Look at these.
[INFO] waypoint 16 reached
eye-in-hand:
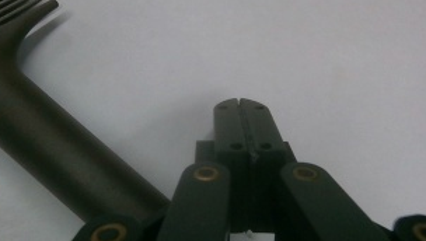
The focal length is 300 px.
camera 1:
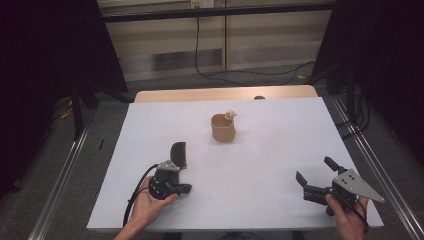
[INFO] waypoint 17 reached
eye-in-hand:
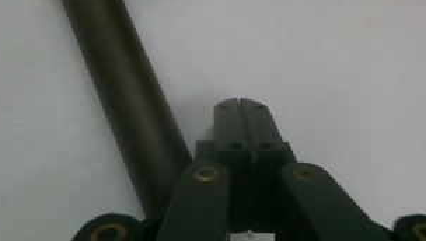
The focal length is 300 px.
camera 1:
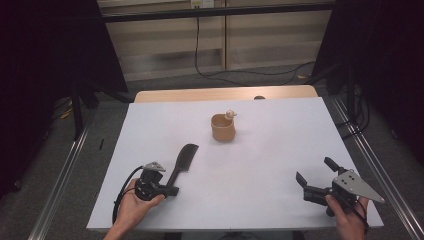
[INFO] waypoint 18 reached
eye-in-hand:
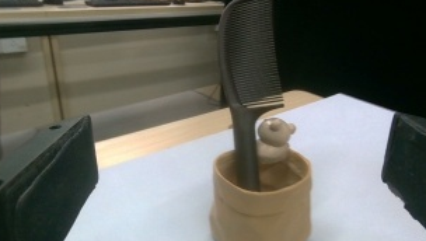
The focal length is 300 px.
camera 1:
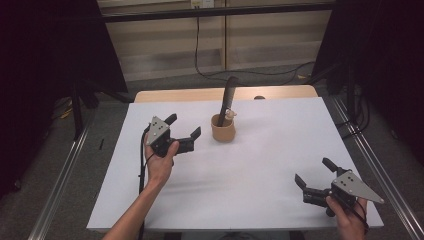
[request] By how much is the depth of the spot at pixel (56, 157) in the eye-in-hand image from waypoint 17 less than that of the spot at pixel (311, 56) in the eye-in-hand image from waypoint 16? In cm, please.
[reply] 4.4 cm.
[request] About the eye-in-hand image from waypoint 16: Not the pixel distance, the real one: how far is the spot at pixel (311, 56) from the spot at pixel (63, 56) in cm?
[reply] 10.3 cm.
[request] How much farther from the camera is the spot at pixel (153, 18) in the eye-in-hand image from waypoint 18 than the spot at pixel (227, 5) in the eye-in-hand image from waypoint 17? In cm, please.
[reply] 93.7 cm.
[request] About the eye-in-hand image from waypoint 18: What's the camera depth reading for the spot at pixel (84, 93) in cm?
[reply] 138.6 cm.
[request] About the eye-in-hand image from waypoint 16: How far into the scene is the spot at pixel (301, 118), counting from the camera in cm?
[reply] 12.6 cm.
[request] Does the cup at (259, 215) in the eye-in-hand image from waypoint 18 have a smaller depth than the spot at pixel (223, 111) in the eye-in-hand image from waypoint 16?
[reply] No.
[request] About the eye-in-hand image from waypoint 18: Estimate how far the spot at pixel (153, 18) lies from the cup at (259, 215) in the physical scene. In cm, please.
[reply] 98.7 cm.
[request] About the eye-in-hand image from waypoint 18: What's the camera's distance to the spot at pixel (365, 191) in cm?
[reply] 33.4 cm.
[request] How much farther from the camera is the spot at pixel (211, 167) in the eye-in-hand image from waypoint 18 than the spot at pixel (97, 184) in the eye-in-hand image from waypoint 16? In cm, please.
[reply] 28.5 cm.
